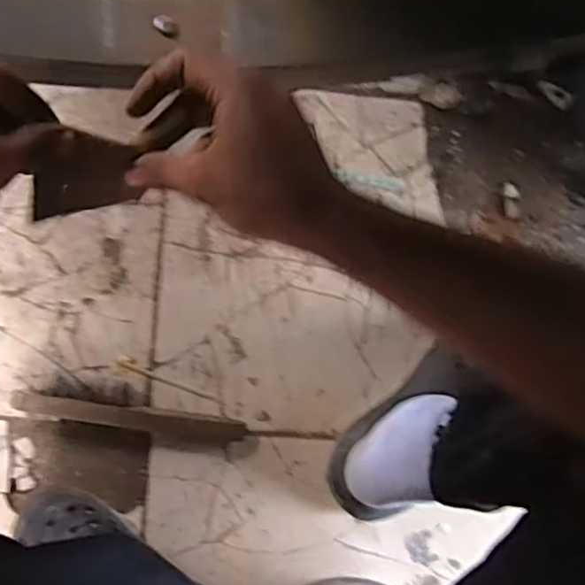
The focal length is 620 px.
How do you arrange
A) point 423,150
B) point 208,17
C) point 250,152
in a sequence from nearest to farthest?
point 250,152
point 208,17
point 423,150

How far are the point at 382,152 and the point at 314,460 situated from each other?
1.171 feet

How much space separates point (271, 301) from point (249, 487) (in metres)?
0.197

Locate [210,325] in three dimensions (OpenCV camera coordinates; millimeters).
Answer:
(-92, 36, 667)

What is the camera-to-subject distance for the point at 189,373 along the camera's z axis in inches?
25.75

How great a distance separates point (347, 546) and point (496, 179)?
0.453 metres

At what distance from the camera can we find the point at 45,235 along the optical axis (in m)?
0.647

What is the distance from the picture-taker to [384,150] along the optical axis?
740 mm

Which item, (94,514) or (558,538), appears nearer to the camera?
(558,538)

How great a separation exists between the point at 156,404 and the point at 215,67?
402 mm

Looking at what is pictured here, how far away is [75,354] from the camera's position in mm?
635

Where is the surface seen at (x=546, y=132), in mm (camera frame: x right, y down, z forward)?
(301, -194, 796)

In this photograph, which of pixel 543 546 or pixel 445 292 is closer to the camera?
pixel 445 292

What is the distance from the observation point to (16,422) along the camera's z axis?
0.615m

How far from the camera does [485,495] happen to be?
0.511 meters

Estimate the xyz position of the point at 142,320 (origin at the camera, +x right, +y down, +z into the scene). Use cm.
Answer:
(-16.3, 3.1, 65.3)

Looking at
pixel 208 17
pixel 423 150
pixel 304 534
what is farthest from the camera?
pixel 423 150

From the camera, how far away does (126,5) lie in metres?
0.438

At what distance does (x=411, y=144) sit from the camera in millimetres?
750

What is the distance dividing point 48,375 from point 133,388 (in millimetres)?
89

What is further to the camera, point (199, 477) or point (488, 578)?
point (199, 477)

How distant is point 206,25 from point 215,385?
36.1cm

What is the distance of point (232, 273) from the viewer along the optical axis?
68.1 cm
